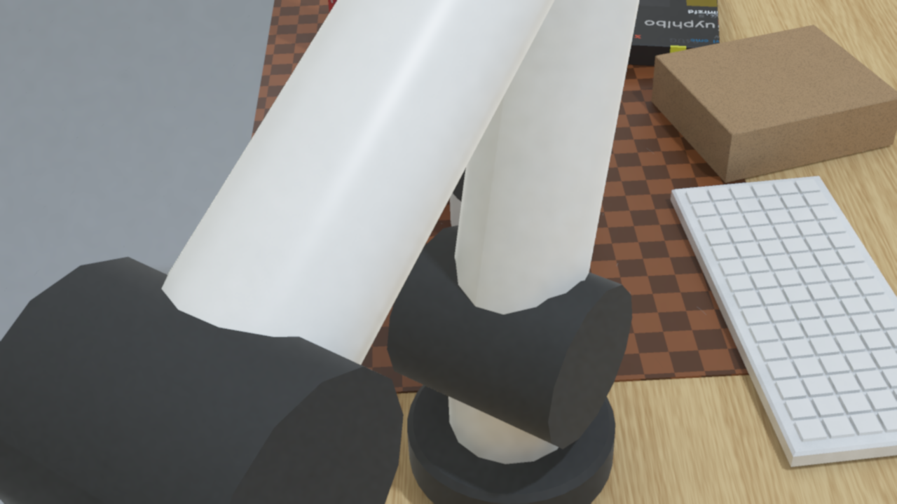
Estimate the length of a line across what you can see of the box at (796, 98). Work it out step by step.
Real size ≈ 19.0 cm
Edges: (671, 123), (883, 81)
Size in pixels = √((883 − 671)² + (123 − 81)²) = 216 px
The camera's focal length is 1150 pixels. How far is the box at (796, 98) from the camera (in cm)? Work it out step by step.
Depth = focal length × real size ÷ size in pixels = 1150 × 19.0 ÷ 216 = 101.2 cm
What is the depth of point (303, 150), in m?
0.42
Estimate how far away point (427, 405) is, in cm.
76.6
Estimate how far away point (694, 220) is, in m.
0.95
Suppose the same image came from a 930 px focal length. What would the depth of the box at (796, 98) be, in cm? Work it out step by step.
Depth = focal length × real size ÷ size in pixels = 930 × 19.0 ÷ 216 = 81.8 cm
